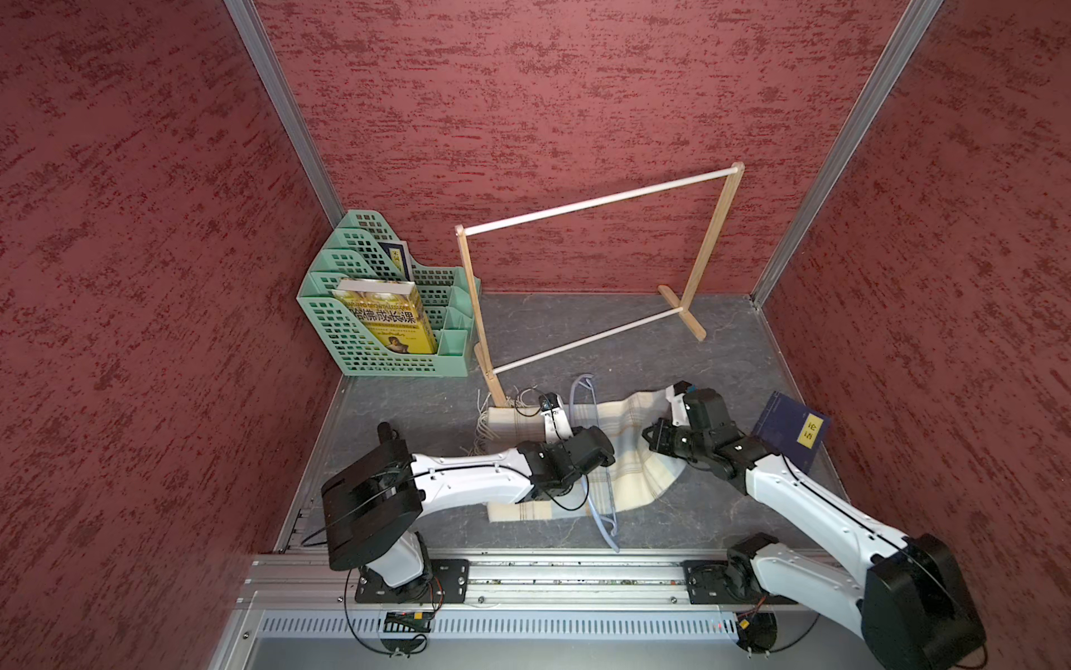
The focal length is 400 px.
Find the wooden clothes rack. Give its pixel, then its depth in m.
(683, 304), 1.162 m
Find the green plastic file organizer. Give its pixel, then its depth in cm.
(379, 312), 90.1 cm
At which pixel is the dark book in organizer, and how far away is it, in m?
(399, 250), 1.103 m
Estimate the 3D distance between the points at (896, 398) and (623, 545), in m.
0.604
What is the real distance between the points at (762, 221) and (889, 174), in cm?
29.5
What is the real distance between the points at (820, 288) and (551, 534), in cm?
86.4
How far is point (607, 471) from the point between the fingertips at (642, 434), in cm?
11.3
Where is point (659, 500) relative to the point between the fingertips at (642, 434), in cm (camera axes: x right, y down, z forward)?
2.7, 13.0, -2.9
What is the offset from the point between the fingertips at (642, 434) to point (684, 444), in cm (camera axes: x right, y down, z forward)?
4.4, -1.5, -13.5
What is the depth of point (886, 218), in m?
0.813
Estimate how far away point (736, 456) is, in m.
0.607
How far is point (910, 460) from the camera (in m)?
0.753
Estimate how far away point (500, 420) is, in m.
0.932
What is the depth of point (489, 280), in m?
1.235
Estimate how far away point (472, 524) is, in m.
0.820
